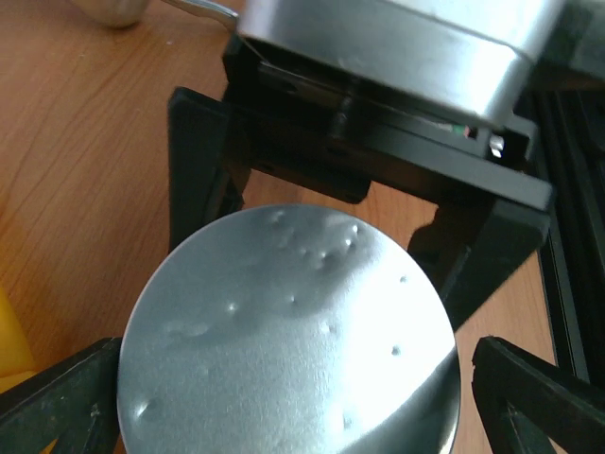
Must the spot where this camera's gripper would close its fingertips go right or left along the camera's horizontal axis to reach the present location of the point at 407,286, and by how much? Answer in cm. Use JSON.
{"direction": "right", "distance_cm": 2.8}

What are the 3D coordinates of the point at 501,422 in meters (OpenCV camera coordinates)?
(0.045, 0.043, 0.082)

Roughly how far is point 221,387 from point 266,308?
0.021 m

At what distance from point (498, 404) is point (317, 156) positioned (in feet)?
0.298

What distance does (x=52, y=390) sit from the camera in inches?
2.65

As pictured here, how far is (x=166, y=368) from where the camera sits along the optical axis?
0.281ft

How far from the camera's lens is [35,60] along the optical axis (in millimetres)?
264

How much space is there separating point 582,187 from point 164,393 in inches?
11.92

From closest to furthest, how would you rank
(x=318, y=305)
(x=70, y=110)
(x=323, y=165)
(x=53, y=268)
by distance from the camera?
(x=318, y=305) < (x=323, y=165) < (x=53, y=268) < (x=70, y=110)

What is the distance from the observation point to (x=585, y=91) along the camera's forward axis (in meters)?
0.304

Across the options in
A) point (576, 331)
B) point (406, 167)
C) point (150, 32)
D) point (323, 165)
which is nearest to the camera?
point (406, 167)

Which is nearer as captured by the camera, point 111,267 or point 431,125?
point 431,125

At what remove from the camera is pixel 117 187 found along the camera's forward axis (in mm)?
222

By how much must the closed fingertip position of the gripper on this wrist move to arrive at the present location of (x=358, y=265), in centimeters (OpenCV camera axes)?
(1.5, -2.5, 0.2)

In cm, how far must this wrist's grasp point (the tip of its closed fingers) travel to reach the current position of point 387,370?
2.1

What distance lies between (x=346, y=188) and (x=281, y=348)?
0.080m

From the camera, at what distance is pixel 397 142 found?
0.354ft

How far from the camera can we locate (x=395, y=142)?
0.354 ft

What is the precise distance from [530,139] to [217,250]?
0.341 ft

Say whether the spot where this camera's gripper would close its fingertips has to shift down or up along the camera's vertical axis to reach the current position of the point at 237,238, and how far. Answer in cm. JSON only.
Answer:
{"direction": "up", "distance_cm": 3.2}

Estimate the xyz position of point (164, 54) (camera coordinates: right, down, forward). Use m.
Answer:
(-0.103, -0.134, 0.281)

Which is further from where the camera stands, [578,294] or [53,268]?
[578,294]

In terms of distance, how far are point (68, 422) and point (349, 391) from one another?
5.9 cm

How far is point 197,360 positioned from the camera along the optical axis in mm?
87

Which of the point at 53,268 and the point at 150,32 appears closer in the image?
the point at 53,268

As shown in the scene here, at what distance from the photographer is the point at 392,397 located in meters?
0.088

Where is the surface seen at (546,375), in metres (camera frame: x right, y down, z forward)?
(0.047, 0.028, 0.070)
